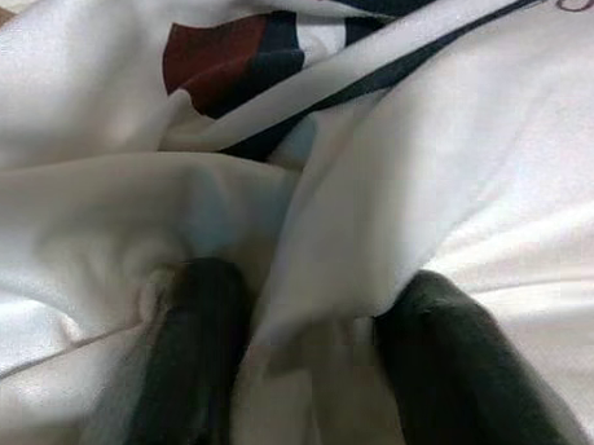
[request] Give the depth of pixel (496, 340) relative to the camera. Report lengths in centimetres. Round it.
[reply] 7 centimeters
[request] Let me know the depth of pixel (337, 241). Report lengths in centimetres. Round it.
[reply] 8 centimeters
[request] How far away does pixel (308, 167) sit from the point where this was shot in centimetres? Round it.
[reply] 9 centimeters
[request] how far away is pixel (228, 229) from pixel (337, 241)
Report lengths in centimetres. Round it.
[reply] 2 centimeters
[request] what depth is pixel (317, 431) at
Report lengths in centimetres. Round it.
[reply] 8 centimeters
